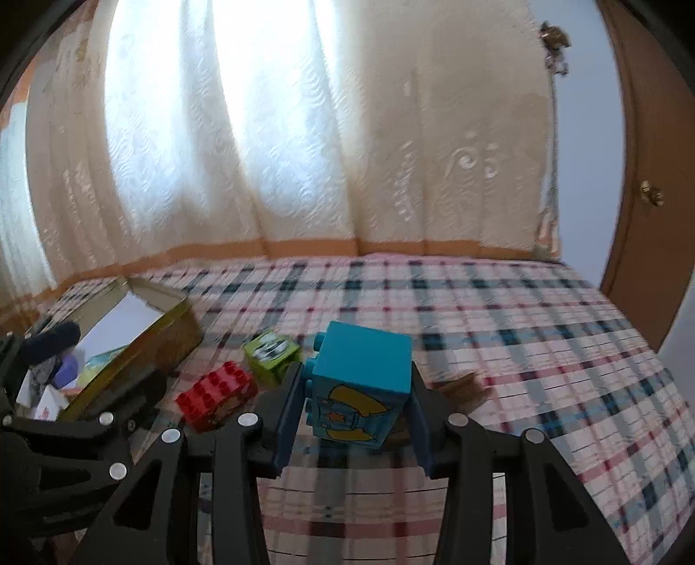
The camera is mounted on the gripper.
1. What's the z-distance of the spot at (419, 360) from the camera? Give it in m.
0.223 metres
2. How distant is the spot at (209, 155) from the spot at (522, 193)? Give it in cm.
47.2 centimetres
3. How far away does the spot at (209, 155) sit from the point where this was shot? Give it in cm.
30.7 centimetres
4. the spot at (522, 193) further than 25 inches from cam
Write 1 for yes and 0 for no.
0
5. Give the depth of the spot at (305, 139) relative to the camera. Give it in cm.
30.1 centimetres
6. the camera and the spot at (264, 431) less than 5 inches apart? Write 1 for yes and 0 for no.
1
